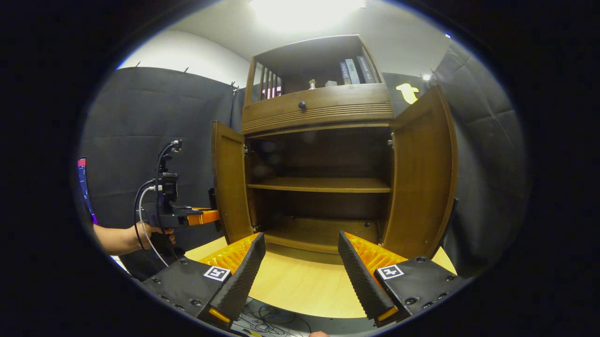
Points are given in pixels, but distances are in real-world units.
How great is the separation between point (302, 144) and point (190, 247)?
123.9 centimetres

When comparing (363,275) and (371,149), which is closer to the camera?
(363,275)

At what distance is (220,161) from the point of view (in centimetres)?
42.4

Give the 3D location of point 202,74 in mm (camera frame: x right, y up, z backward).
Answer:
(-959, 1075, -913)

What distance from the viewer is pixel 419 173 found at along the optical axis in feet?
0.708

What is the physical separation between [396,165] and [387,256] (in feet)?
1.175

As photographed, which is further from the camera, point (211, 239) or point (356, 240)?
point (211, 239)

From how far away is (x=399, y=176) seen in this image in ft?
1.105

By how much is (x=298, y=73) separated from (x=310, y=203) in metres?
1.028

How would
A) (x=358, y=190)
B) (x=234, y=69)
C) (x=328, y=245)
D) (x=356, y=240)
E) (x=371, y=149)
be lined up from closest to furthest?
(x=356, y=240) < (x=358, y=190) < (x=328, y=245) < (x=371, y=149) < (x=234, y=69)

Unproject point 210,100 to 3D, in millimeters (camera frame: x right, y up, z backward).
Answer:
(-856, 769, -1076)

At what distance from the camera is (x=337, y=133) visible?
22.81 inches

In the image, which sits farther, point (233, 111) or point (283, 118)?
point (233, 111)

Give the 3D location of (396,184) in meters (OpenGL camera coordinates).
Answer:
(0.268, -0.038, -0.362)

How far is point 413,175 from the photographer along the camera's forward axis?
0.244 meters

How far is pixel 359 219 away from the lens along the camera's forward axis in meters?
0.830

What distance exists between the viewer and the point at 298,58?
2.117 feet

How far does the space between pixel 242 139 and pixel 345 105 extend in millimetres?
422

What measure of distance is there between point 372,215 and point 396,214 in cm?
51.0

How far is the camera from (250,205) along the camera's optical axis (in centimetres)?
63.3

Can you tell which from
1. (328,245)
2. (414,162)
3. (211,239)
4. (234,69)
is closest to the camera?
(414,162)

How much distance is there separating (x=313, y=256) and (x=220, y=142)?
66.4 cm

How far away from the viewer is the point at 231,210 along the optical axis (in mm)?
482
